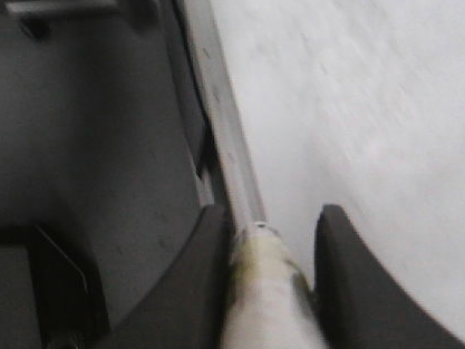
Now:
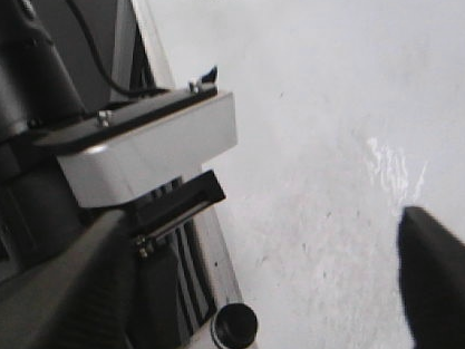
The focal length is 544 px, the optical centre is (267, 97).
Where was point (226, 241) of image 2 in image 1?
[219, 28]
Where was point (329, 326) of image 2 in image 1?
[323, 122]
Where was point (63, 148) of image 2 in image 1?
moved
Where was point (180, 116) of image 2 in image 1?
moved
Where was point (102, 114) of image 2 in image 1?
moved
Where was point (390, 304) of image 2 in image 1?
[394, 103]
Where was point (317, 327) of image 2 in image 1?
[310, 122]
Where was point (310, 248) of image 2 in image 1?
[309, 37]
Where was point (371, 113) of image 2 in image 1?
out of view
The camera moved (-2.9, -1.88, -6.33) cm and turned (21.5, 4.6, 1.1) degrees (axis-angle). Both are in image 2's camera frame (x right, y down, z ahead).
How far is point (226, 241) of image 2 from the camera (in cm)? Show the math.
Same point in image 1: (219, 28)
Lens distortion: small
With the camera's turn undone = (219, 28) rotated by (-21.5, -4.6, -1.1) degrees = (173, 237)
Shift in x = 173 - 226 = -53 px
Pixels from centre = 173 - 267 = -94 px
Depth = (focal length * move right - pixels from centre * move ahead) / shift = (544 * (-2.9) - (-94) * (-6.33)) / (-53) = (-1577.6 - 595.02) / (-53) = -2172.62 / (-53) = 41.0 cm
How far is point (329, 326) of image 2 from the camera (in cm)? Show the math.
Same point in image 1: (323, 122)
Lens distortion: small
With the camera's turn undone = (323, 122) rotated by (-21.5, -4.6, -1.1) degrees = (284, 339)
Shift in x = 284 - 329 = -45 px
Pixels from centre = 284 - 267 = 17 px
Depth = (focal length * move right - pixels from centre * move ahead) / shift = (544 * (-2.9) - 17 * (-6.33)) / (-45) = (-1577.6 - (-107.61)) / (-45) = -1469.99 / (-45) = 32.7 cm
